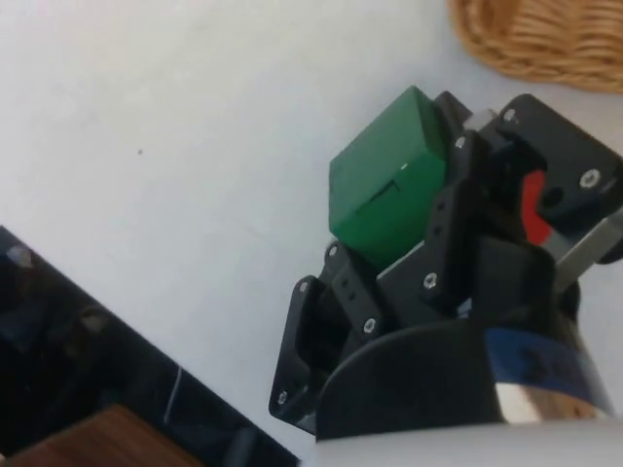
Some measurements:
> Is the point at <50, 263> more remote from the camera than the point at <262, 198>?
yes
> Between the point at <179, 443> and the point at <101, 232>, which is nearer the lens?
the point at <101, 232>
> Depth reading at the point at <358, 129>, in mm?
349 millimetres
